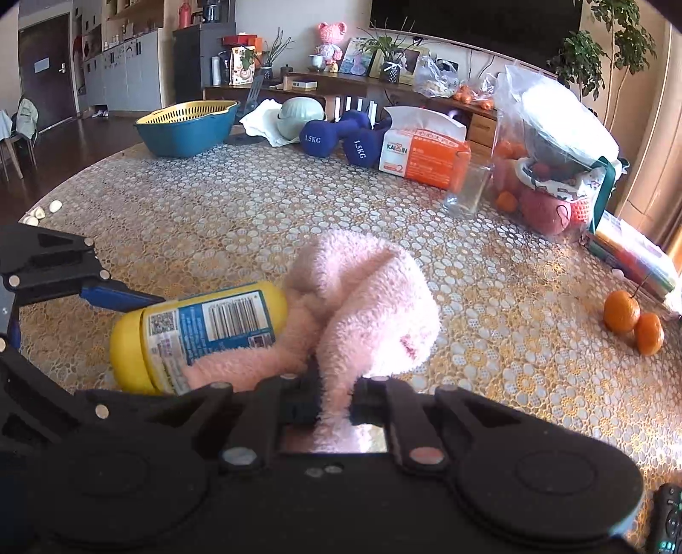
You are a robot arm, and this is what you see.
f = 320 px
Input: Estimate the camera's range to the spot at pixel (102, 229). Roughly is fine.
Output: 31 centimetres
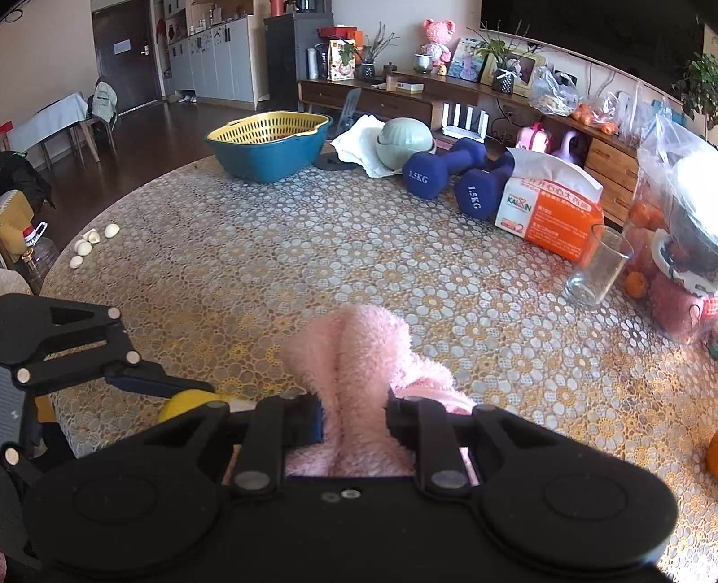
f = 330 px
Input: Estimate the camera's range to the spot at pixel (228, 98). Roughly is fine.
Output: 282 centimetres
